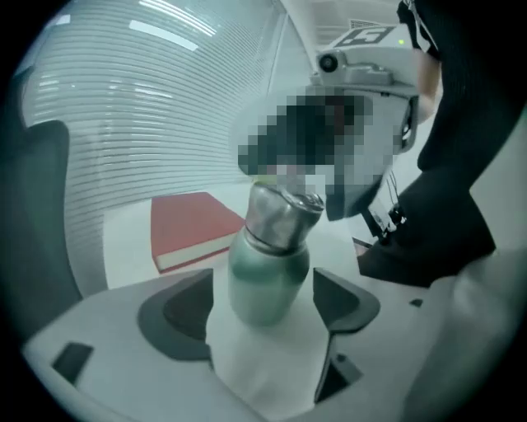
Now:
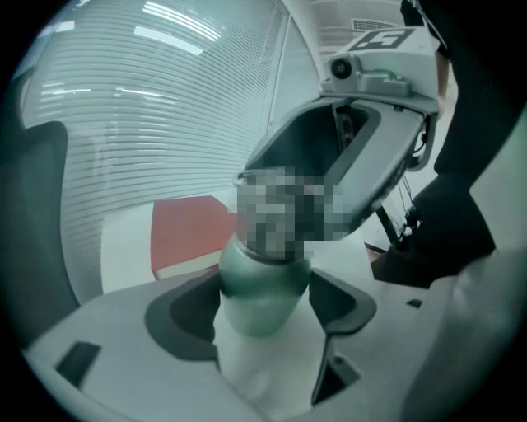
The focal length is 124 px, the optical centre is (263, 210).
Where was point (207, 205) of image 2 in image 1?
[202, 201]
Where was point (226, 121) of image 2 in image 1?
[220, 119]
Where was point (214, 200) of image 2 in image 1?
[209, 196]
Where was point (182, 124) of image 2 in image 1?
[176, 122]
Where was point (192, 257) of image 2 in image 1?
[188, 247]
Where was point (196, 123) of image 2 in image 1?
[190, 121]
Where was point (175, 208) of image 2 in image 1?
[172, 204]
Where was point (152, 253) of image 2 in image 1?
[152, 245]
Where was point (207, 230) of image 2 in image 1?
[202, 223]
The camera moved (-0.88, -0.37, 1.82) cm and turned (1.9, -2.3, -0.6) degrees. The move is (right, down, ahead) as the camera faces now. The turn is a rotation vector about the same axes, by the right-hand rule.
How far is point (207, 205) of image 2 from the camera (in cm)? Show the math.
In image 1: (202, 201)
Lens distortion: small
Without the rotation = (202, 201) rotated by (-1.9, 2.3, 0.6) degrees = (208, 205)
Shift in x = 208 − 207 = 1 px, too small to triangulate
Depth by eye ≈ 29.0 cm
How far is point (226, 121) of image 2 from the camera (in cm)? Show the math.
In image 1: (220, 119)
Lens distortion: too large to triangulate
Depth by eye ≈ 46.5 cm
